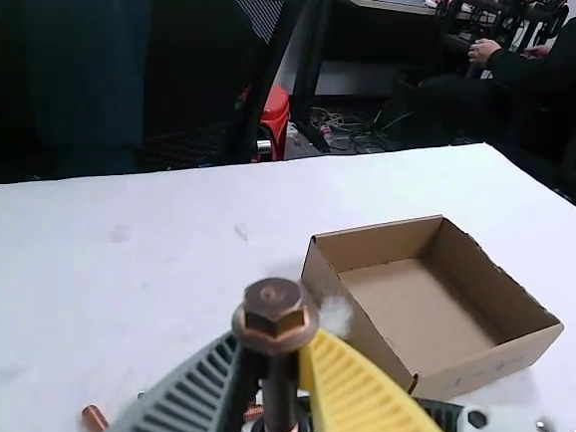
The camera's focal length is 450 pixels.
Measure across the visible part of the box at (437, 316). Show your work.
Physical size ≈ 18.9 cm
Endpoints: (346, 230), (501, 376)
Size in pixels = √((501 − 346)² + (376 − 230)²) = 213 px
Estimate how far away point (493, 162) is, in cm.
77.3
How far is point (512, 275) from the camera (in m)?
0.541
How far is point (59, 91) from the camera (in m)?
0.523
